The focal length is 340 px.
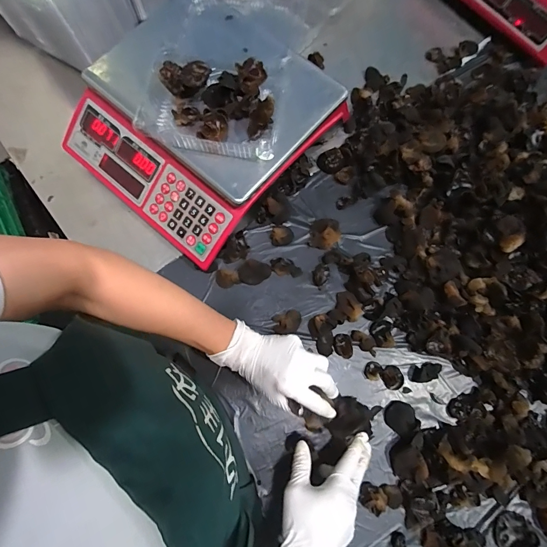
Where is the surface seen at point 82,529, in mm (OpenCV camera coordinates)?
(-98, 132, 178)

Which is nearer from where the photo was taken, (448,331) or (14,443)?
(14,443)

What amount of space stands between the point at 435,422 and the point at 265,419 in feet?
0.734

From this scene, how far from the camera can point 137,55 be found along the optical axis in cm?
46.8

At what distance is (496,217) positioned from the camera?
467mm

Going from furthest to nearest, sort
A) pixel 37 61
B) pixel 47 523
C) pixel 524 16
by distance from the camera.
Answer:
pixel 37 61, pixel 524 16, pixel 47 523

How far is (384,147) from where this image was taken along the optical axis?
0.523m

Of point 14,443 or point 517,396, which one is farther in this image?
point 517,396

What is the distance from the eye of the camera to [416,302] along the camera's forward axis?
474 millimetres

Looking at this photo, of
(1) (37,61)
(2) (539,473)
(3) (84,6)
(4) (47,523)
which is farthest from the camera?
(1) (37,61)

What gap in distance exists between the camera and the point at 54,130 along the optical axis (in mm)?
563

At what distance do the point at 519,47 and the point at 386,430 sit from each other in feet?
2.171

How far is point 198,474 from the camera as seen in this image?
0.880ft

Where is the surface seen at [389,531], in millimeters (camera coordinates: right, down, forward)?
(144, 320, 427)

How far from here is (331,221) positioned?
52.0 cm

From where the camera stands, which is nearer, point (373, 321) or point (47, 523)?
point (47, 523)

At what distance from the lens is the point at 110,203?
0.525m

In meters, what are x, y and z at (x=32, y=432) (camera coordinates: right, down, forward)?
(-0.128, 0.085, 0.183)

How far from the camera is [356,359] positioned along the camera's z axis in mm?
478

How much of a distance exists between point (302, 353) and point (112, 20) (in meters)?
0.547

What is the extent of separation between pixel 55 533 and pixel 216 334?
9.58 inches

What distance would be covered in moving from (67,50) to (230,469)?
0.637m

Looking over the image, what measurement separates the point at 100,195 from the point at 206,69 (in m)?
0.247
